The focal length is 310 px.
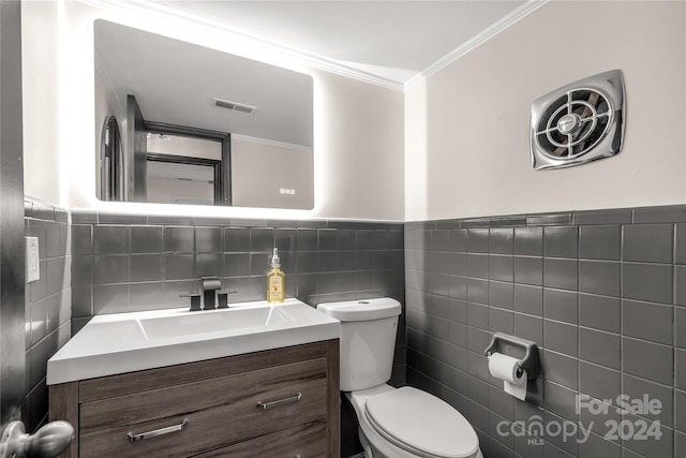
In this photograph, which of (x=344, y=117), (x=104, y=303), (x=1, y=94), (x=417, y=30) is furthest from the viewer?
(x=344, y=117)

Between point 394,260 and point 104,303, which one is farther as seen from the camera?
point 394,260

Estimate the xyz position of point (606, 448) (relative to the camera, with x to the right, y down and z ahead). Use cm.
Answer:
(88, 74, 105)

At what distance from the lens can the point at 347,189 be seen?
180 cm

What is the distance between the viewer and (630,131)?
1024 mm

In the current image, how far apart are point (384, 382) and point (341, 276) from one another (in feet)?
1.92

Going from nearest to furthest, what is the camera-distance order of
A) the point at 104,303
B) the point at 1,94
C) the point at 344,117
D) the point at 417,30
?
the point at 1,94, the point at 104,303, the point at 417,30, the point at 344,117

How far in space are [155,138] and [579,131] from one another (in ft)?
5.55

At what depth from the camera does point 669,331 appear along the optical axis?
0.92 m

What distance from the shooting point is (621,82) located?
104 cm

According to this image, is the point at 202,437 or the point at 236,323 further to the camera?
the point at 236,323

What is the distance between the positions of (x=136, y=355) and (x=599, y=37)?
1796 mm

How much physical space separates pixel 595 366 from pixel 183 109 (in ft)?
6.27

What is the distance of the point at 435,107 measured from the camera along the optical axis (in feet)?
5.82

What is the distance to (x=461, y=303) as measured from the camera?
62.4 inches

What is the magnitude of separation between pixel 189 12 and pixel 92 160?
2.45 feet

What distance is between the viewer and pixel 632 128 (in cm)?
102

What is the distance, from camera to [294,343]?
108 cm

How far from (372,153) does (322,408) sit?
1345mm

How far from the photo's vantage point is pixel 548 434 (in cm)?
121

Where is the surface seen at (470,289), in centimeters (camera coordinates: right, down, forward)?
(62, 29, 154)

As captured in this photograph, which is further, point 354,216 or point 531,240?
point 354,216

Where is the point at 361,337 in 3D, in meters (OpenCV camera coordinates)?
(0.09, 0.53, 1.55)
